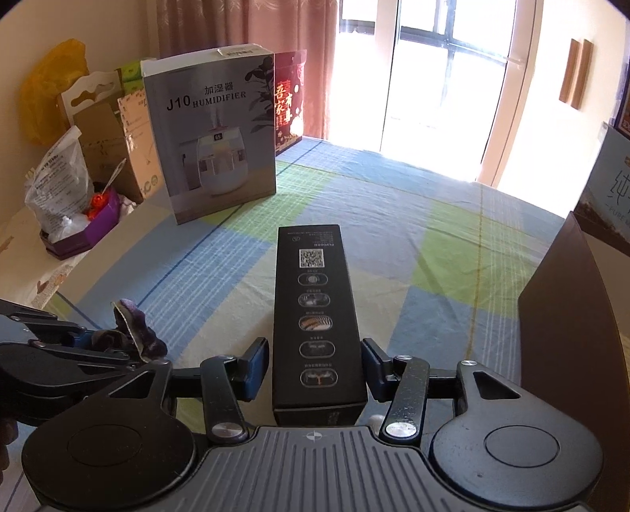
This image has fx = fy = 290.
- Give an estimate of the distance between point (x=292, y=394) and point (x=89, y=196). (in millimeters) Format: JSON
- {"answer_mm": 1031}
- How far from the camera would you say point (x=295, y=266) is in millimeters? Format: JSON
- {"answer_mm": 159}
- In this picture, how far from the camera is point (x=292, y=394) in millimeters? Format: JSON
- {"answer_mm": 107}
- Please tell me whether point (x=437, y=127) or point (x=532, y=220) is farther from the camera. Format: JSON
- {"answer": "point (x=437, y=127)"}
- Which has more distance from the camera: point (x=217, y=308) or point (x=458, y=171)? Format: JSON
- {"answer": "point (x=458, y=171)"}
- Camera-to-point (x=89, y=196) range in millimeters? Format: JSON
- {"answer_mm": 769}
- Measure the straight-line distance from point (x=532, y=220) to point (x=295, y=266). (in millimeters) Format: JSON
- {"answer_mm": 421}
